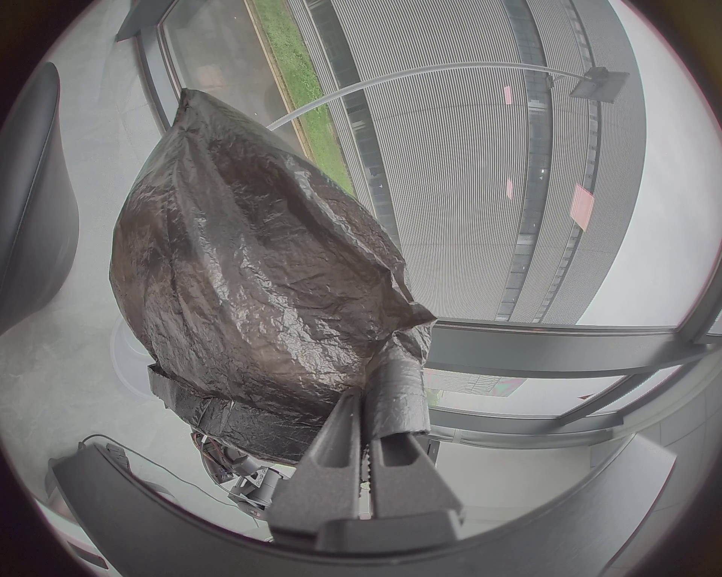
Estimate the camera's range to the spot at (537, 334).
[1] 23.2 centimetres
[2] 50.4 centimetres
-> 2
